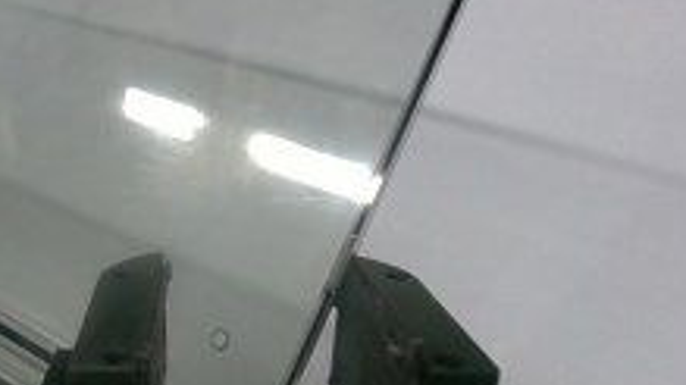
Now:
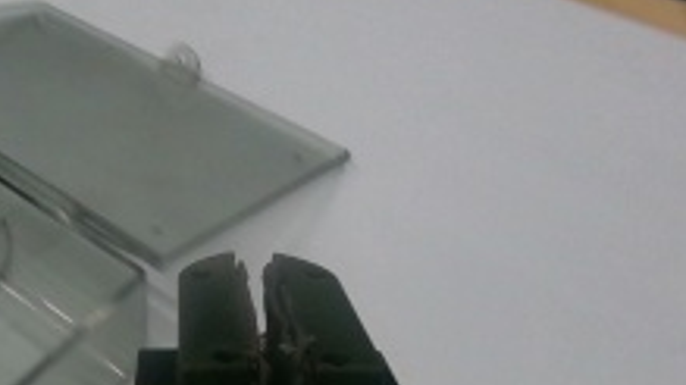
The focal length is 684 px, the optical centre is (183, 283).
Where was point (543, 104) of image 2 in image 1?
out of view
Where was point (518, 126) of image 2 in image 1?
out of view
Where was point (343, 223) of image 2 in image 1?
[500, 303]
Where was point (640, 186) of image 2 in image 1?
out of view
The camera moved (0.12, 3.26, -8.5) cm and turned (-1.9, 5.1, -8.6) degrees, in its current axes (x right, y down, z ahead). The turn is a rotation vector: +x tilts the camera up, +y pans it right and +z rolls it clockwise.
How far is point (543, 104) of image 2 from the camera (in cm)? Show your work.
Match in image 1: out of view, so can't triangulate
Estimated depth ~ 30.7 cm
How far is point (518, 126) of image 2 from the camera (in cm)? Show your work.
Match in image 1: out of view, so can't triangulate
Estimated depth ~ 29.7 cm
